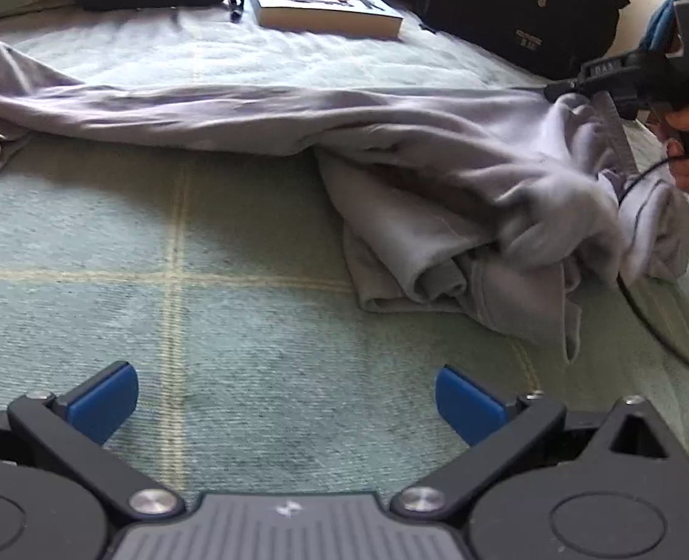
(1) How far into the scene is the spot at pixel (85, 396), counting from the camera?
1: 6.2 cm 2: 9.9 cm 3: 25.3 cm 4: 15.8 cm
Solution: 2
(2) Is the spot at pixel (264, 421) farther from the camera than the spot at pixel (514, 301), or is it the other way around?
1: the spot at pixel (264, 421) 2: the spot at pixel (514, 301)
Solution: 2
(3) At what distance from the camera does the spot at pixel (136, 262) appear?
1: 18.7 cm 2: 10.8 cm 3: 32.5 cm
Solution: 1
